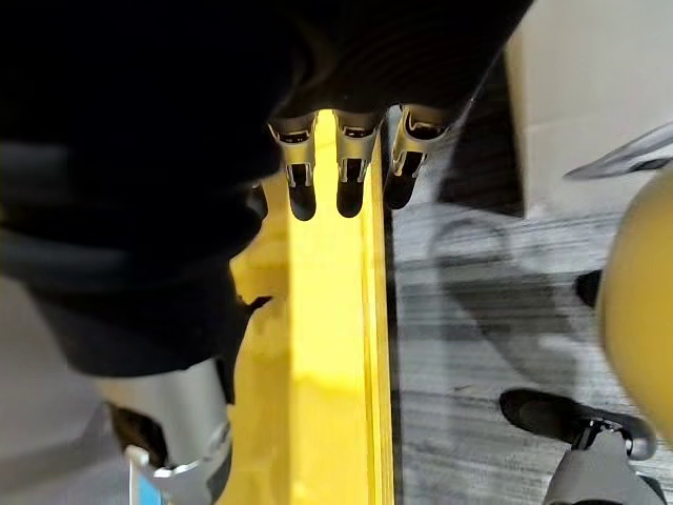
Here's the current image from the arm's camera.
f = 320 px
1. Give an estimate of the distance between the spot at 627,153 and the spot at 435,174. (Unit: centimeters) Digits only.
33.3
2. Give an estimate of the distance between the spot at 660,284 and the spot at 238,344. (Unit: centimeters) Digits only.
18.3
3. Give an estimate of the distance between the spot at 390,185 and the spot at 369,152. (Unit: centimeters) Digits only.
2.1
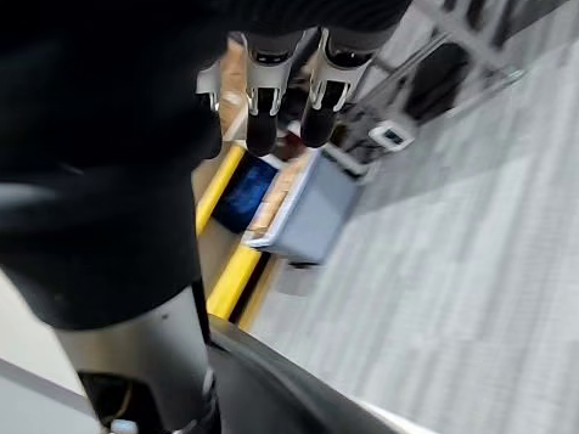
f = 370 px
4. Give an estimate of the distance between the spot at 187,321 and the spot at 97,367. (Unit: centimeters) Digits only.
1.7
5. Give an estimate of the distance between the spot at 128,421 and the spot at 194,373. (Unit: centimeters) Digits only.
1.5
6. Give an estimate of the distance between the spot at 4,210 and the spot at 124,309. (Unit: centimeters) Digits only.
2.3
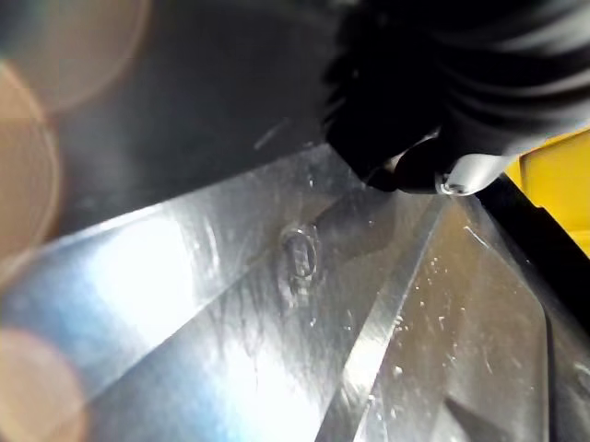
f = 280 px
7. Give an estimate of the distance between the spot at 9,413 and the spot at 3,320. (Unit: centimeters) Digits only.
2.8
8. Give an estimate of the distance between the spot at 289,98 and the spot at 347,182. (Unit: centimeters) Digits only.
9.3
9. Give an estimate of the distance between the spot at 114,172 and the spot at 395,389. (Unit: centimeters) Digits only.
10.6
